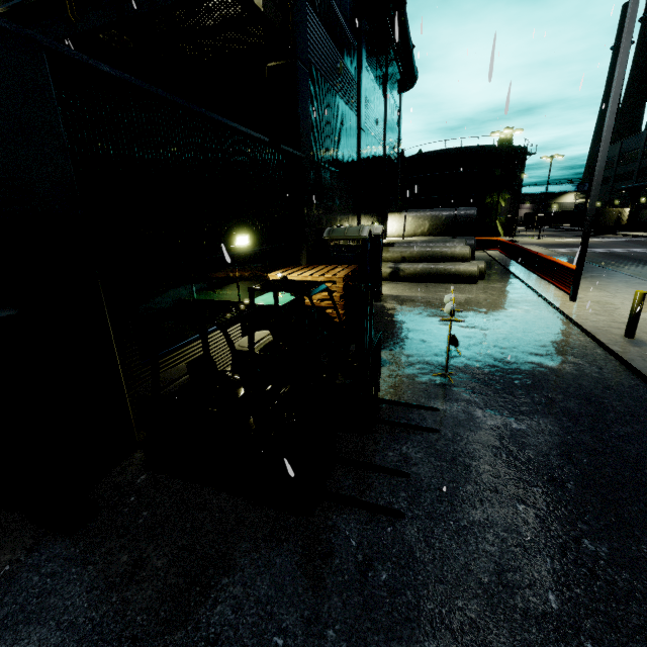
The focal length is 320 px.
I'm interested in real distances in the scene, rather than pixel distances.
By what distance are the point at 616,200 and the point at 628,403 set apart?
73683 mm

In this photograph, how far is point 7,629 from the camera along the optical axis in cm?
273

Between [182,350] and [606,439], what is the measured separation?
7.01 meters

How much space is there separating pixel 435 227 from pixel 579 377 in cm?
1642

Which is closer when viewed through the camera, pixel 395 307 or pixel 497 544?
pixel 497 544

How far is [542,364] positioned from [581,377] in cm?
76

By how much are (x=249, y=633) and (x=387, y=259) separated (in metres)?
16.5

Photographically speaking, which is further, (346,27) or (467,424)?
(346,27)

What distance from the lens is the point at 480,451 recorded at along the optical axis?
4.62 m

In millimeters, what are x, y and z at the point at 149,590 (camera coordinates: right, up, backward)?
(-1609, -2467, -2984)

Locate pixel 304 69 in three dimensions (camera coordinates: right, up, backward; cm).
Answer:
(-55, 752, -956)

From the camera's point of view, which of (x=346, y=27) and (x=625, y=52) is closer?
(x=625, y=52)

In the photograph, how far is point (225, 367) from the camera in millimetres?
7312

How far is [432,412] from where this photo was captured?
5562 millimetres

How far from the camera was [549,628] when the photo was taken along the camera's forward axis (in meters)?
2.62

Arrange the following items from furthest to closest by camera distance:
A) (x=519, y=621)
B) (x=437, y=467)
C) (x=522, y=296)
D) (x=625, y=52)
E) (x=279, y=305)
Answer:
(x=522, y=296) → (x=625, y=52) → (x=279, y=305) → (x=437, y=467) → (x=519, y=621)

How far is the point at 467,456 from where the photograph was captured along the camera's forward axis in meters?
4.53

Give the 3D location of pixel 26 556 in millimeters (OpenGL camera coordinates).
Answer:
(-3060, -2403, -3336)

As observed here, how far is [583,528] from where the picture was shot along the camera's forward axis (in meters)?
3.45

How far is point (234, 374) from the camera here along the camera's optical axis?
3975 millimetres

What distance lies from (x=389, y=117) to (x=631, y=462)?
89.5 feet

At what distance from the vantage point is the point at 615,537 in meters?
3.34

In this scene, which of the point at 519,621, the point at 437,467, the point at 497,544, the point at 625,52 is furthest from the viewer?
the point at 625,52
